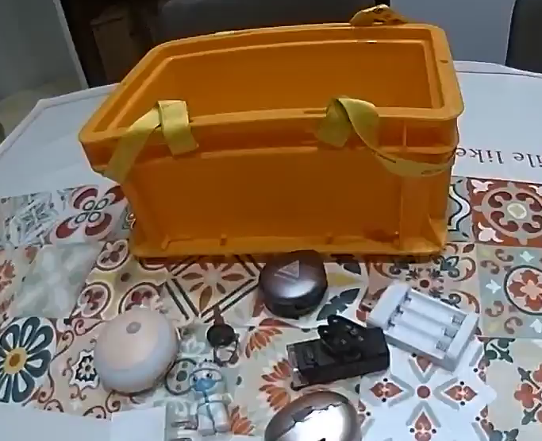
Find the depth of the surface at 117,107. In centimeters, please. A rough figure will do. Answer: Roughly 42 cm.
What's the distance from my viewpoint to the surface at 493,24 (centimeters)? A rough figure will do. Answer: Approximately 99 cm.
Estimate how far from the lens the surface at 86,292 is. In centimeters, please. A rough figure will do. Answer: Roughly 45 cm.
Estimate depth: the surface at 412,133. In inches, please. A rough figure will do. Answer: 13 in or so.
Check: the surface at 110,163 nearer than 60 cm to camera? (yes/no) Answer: Yes.
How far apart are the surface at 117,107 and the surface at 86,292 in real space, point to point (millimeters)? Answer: Straight line: 174 mm.
